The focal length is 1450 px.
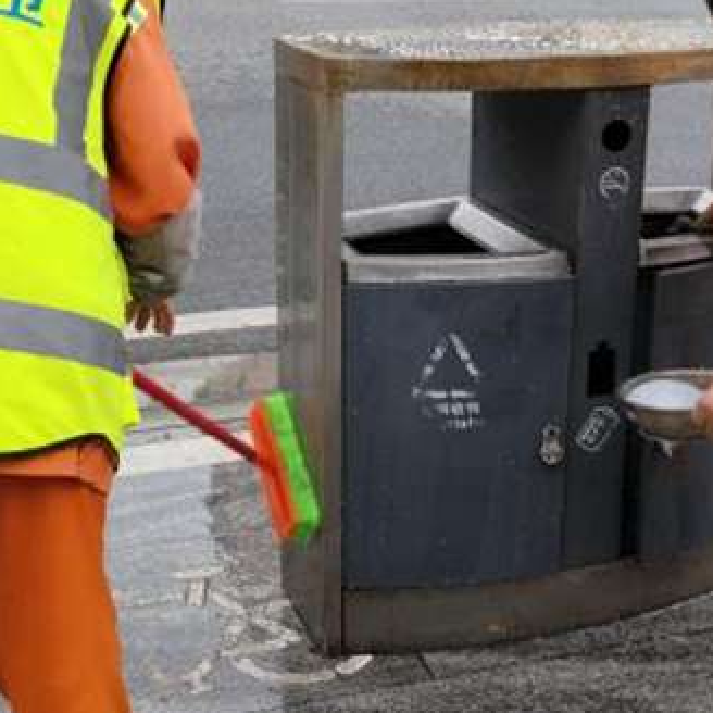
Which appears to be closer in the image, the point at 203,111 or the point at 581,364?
the point at 581,364

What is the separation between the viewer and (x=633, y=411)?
8.34 feet

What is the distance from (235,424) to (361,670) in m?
1.33

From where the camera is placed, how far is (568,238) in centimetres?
281

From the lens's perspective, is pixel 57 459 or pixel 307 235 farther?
pixel 307 235

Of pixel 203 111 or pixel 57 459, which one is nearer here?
pixel 57 459

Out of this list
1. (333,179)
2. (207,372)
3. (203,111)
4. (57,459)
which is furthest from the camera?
(203,111)

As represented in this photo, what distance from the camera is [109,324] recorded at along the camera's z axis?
192 cm

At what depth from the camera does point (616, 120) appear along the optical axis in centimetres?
272

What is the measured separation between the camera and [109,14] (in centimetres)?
185

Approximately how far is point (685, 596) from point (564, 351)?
72 centimetres

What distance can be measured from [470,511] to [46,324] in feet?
4.11

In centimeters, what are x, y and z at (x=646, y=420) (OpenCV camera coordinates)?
(51, 11, 251)

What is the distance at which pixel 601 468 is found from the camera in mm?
2956

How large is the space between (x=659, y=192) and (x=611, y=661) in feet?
3.40

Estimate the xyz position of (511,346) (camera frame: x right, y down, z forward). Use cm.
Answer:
(30, -2, 279)

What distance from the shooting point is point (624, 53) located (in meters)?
2.66

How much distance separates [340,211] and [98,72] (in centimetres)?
85

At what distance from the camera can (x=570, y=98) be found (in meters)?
2.74

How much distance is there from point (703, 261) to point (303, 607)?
1107mm

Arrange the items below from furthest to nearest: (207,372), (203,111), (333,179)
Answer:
(203,111)
(207,372)
(333,179)

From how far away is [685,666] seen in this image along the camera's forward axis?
9.67 feet

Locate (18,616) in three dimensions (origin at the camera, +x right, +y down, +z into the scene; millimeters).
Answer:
(-449, 346, 1967)
